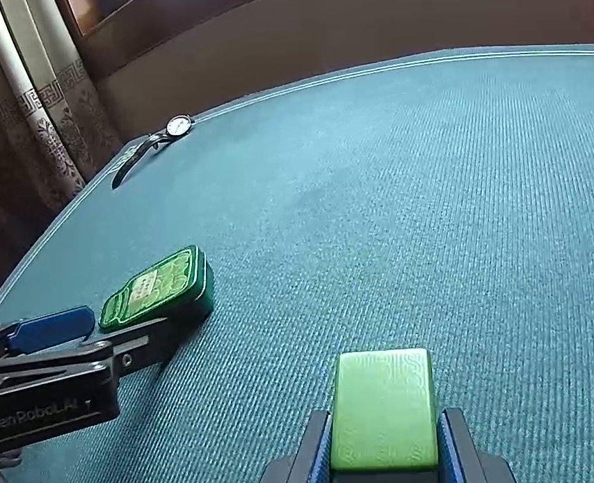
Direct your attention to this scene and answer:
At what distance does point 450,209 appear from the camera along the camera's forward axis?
0.199 metres

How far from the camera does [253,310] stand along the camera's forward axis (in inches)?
7.74

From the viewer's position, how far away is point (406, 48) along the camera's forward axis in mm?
578

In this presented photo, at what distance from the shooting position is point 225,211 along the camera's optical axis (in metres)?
0.288

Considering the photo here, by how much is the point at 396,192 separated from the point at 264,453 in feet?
0.491

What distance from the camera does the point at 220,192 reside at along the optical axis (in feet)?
1.036

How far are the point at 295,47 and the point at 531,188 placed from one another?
55.2 cm

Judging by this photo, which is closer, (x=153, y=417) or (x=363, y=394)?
(x=363, y=394)

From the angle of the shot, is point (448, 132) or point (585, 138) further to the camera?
point (448, 132)

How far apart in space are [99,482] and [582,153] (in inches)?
11.62

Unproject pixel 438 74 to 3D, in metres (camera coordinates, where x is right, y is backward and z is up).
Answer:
(0.120, -0.355, 0.156)

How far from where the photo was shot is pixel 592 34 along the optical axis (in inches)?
17.31

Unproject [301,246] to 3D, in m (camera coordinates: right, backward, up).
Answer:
(0.002, -0.220, -0.003)

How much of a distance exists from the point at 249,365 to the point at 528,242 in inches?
5.07

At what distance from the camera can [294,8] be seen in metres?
0.604

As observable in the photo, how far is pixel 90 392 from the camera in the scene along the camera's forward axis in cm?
12.9

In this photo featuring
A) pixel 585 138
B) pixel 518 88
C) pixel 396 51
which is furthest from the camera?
pixel 396 51
